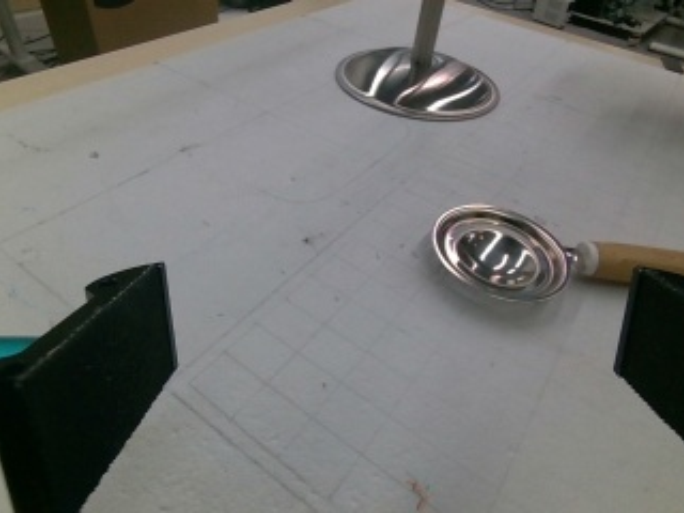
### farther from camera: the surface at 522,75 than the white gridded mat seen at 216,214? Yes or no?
Yes

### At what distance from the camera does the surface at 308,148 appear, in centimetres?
32.5 centimetres

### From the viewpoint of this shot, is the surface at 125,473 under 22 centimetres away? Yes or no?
Yes

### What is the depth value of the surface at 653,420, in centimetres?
19.2 centimetres

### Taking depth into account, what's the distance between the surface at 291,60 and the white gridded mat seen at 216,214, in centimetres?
23.7 centimetres

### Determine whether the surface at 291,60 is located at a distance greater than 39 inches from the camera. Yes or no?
No

